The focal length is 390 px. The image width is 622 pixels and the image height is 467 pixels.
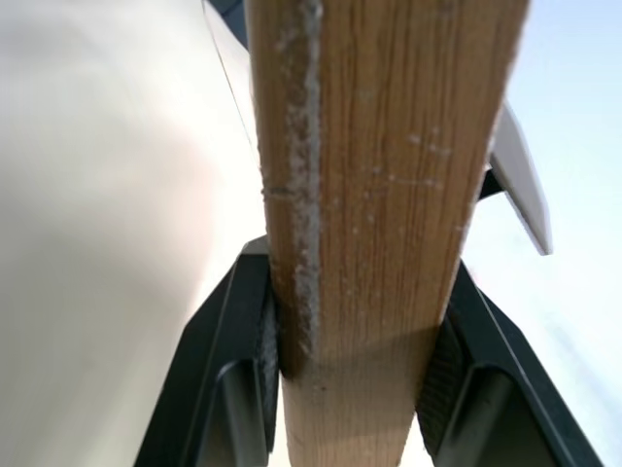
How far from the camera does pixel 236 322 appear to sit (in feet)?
0.197

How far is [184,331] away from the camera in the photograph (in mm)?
60

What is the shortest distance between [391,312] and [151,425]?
0.128 ft

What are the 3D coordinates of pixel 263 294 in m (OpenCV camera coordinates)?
(-0.007, 0.010, 0.065)

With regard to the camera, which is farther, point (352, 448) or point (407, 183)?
point (352, 448)

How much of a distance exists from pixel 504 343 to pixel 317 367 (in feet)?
0.099

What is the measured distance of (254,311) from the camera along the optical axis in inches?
2.42

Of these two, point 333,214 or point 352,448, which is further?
point 352,448

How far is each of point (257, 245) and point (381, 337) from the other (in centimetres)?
3.1

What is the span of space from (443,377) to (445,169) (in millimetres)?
34

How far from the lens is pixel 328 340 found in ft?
0.206

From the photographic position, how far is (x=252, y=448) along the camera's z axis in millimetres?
65

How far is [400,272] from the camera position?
2.26 inches

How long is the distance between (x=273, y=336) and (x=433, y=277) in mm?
29

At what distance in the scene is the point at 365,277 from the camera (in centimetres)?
5.7

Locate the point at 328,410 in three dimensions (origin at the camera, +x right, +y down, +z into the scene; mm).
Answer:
(5, 35, 75)

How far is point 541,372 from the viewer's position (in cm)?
5.6

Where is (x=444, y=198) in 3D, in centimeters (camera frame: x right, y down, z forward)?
(2.0, -0.5, 5.4)

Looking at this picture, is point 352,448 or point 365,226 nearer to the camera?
point 365,226

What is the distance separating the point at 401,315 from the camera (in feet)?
0.200

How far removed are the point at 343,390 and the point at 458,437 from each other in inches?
0.80
